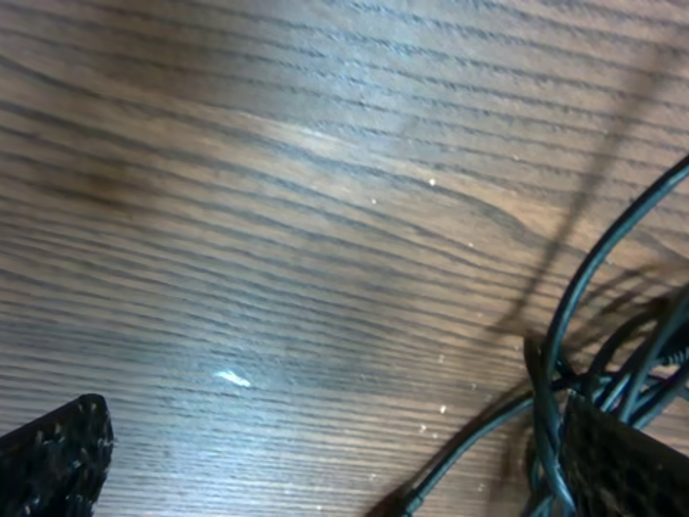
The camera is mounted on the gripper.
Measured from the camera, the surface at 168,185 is 130 millimetres away.
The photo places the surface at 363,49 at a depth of 129 millimetres.
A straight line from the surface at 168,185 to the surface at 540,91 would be 115 millimetres long.
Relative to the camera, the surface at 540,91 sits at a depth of 144 millimetres.
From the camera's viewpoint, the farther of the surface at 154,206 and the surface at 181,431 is the surface at 181,431.
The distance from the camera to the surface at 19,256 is 128 millimetres.
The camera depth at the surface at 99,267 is 134 millimetres.
